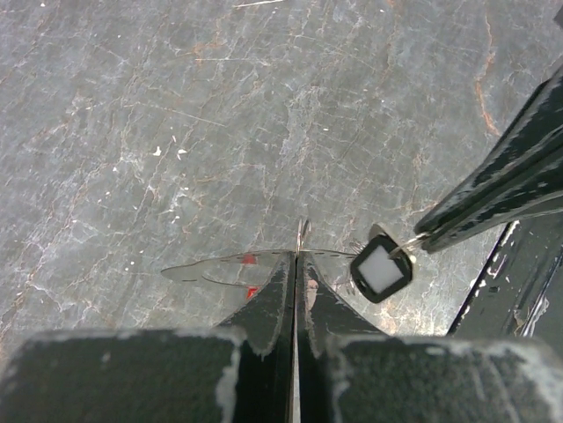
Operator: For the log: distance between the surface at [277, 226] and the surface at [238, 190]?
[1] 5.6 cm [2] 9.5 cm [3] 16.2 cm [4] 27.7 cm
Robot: 1
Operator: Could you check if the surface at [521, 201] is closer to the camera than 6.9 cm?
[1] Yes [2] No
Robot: 2
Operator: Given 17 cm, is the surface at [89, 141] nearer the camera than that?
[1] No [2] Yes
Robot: 1
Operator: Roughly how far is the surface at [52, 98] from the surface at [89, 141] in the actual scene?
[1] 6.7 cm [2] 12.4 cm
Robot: 1
